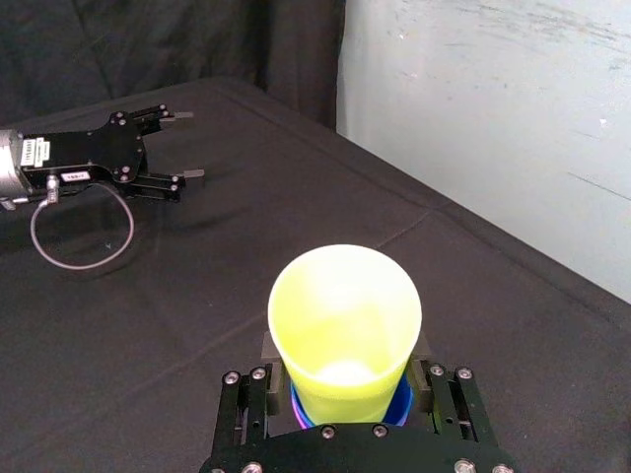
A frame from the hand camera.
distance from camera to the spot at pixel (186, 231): 43.6 centimeters
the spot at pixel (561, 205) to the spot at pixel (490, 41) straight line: 28.9 centimeters
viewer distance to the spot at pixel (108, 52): 66.9 centimeters
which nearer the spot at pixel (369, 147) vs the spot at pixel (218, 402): the spot at pixel (218, 402)
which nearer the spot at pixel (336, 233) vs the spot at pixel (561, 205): the spot at pixel (336, 233)
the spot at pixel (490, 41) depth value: 62.0 centimeters
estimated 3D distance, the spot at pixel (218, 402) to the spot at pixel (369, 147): 81.4 centimeters
